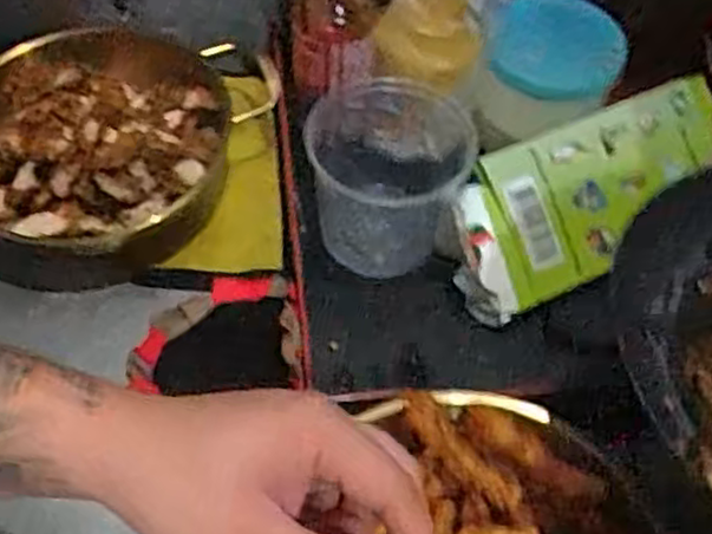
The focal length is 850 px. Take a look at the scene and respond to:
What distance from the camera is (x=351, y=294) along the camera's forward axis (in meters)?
0.65

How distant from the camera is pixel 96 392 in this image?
33.3cm

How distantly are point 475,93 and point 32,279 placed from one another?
0.36 m

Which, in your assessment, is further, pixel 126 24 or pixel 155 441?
pixel 126 24

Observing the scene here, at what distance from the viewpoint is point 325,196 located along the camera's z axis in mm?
630

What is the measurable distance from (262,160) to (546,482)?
36.2 cm

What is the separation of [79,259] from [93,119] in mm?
116

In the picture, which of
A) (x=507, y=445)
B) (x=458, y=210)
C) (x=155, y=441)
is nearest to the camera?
(x=155, y=441)

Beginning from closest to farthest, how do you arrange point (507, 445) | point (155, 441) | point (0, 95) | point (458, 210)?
point (155, 441), point (507, 445), point (458, 210), point (0, 95)

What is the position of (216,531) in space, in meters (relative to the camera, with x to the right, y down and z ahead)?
(-0.051, 0.097, 0.310)

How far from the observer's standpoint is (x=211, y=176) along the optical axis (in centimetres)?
66.5

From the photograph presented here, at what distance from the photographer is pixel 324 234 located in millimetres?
651

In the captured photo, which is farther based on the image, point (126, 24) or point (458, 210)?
point (126, 24)

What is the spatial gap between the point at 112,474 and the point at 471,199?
35.6 centimetres

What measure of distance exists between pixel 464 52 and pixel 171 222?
0.805ft

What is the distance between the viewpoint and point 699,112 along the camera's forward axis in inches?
25.55

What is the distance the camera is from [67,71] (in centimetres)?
68.5

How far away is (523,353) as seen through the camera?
597mm

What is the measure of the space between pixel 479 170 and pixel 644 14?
22.9 cm

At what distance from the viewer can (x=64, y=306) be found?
639 millimetres

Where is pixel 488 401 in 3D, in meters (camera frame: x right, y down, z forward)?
(0.080, 0.081, 0.520)

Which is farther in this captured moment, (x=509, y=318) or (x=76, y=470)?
(x=509, y=318)

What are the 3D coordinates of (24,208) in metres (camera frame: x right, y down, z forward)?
(-0.250, -0.044, 0.631)
